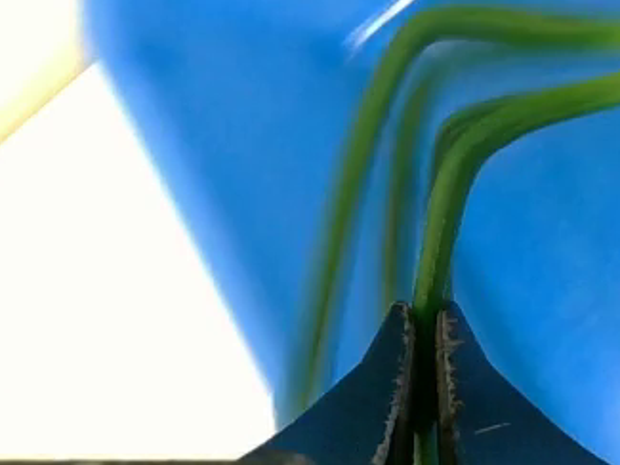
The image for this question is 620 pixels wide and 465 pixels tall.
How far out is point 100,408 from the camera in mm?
467

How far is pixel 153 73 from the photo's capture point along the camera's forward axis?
0.28 meters

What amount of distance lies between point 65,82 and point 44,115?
0.05m

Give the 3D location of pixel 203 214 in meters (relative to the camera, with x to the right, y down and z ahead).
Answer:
(-0.036, -0.008, 0.269)

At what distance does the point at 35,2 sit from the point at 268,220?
0.565ft

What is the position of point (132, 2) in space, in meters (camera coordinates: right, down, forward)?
(-0.063, -0.084, 0.284)

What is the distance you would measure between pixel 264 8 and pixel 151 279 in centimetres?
19.2

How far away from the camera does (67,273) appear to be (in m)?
0.48

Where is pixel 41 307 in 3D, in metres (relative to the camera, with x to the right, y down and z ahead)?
(-0.166, 0.046, 0.494)

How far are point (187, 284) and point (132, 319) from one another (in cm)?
4.4

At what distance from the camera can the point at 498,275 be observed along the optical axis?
0.32 m

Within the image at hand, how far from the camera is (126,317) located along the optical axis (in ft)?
1.51

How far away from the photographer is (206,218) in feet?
0.88

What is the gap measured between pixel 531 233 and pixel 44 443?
0.34 meters

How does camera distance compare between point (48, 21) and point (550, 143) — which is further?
point (48, 21)

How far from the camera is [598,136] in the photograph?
303 mm

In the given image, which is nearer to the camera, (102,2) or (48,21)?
(102,2)

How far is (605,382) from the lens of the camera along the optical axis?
30.1 centimetres

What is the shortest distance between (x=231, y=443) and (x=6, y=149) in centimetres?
22.6

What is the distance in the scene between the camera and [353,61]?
0.36m
